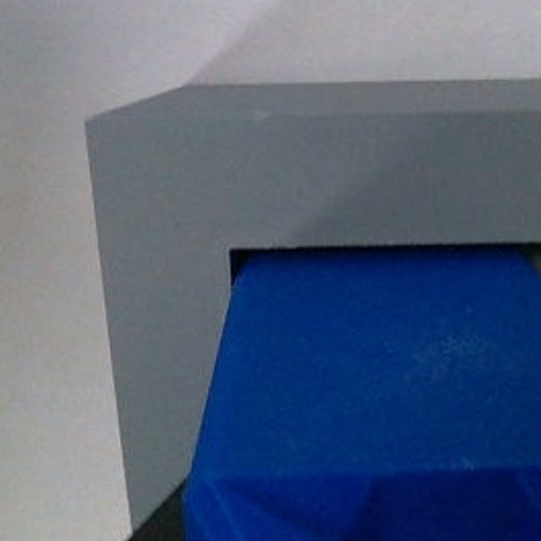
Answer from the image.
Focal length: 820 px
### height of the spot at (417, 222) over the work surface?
Roughly 3.6 inches.

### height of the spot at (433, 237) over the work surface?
Roughly 3.6 inches.

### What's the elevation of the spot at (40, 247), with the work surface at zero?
Roughly 0.0 inches.

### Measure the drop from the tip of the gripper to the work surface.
Roughly 4.4 inches.

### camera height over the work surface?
Roughly 8.0 inches.

